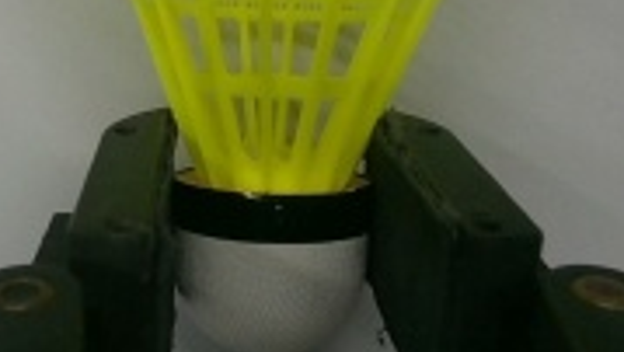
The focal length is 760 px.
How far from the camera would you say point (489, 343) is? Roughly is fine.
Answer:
8 cm.
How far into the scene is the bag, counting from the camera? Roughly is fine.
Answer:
Not visible.
